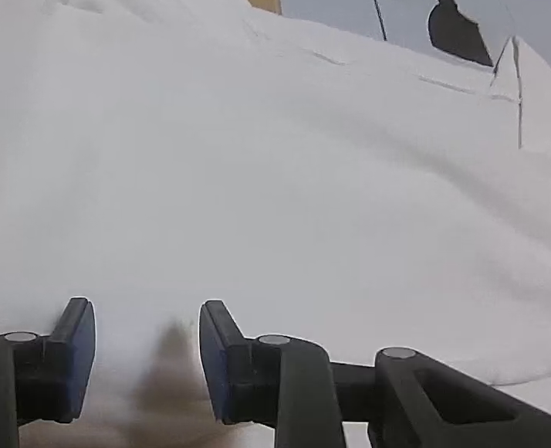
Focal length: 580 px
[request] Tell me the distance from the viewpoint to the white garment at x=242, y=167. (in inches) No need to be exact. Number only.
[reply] 9
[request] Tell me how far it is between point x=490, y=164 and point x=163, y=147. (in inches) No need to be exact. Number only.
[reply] 8
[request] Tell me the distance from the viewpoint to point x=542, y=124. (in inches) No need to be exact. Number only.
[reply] 14
